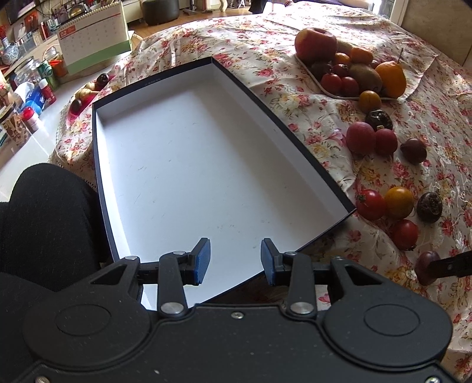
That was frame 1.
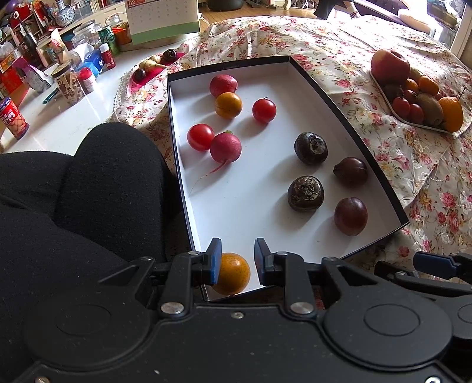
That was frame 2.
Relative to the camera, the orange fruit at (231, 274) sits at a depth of 7.0 inches.
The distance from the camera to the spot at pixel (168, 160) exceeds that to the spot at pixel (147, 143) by 4.9 inches.
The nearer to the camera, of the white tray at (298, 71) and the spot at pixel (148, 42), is the white tray at (298, 71).
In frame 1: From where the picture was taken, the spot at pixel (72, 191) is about 7.2 inches away.
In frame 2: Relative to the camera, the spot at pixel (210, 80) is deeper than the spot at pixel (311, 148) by 3.6 inches.
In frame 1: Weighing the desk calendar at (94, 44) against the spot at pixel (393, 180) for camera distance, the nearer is the spot at pixel (393, 180).
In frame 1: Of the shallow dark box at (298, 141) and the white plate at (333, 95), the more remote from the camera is the white plate.
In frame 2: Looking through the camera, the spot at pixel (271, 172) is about 10.2 inches away.
